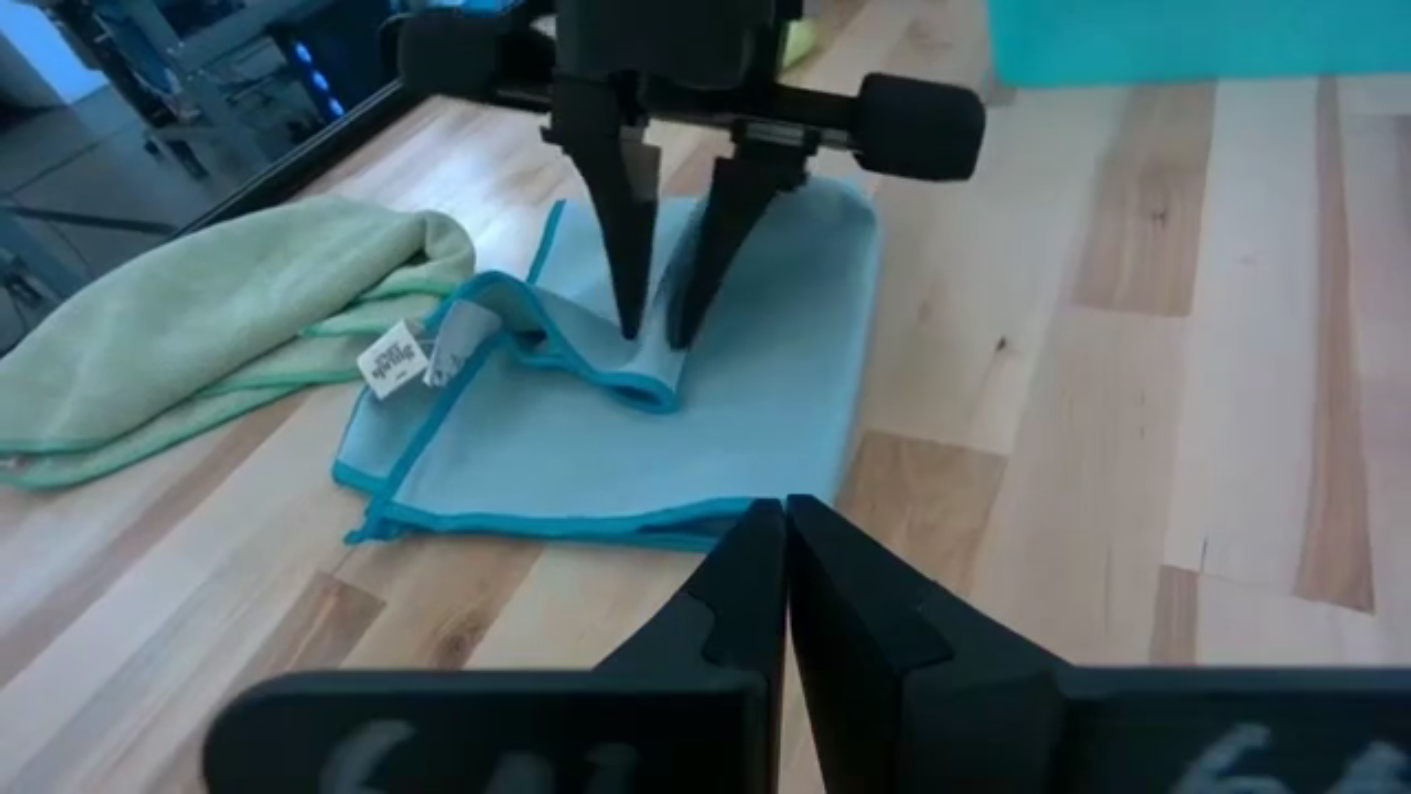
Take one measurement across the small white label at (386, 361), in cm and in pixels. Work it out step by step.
Physical size ~ 2.6 cm
Opposite edges: (363, 377), (417, 342)
Size in the image = sqrt((417 - 363)**2 + (377 - 342)**2) = 64 px
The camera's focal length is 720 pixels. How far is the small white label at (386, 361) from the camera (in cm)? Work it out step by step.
Distance = focal length * physical size / size in the image = 720 * 2.6 / 64 = 29.2 cm
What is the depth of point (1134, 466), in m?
0.210
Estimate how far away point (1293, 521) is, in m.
0.188
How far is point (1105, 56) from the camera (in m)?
0.349
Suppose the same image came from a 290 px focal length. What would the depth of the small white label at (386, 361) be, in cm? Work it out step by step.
Distance = focal length * physical size / size in the image = 290 * 2.6 / 64 = 11.8 cm
